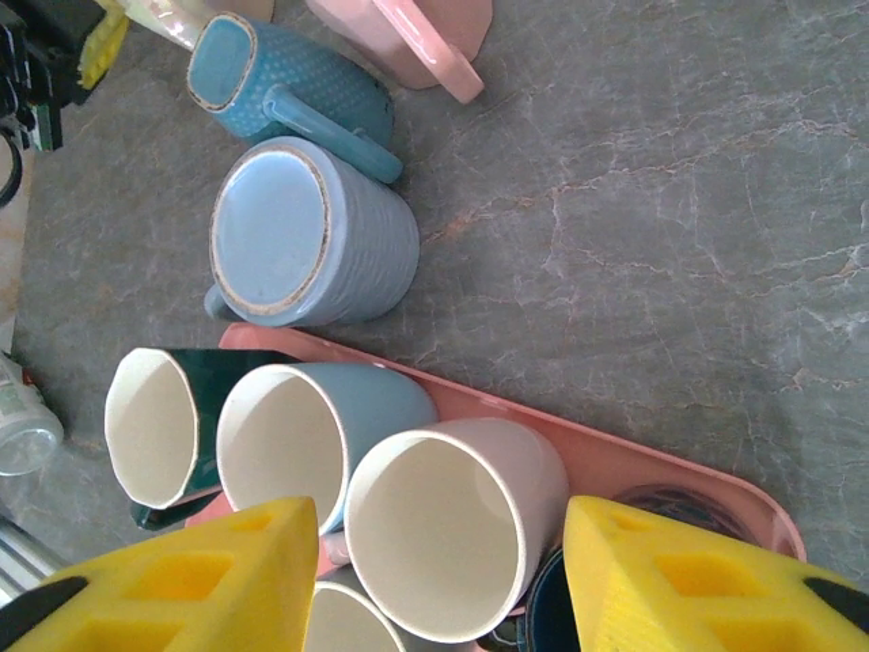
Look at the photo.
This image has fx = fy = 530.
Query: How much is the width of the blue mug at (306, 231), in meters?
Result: 0.121 m
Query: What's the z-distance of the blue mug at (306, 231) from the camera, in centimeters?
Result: 27.1 cm
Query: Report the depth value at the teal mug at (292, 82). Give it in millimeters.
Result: 281 mm
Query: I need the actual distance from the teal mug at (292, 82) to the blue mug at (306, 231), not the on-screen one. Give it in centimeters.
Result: 8.3 cm
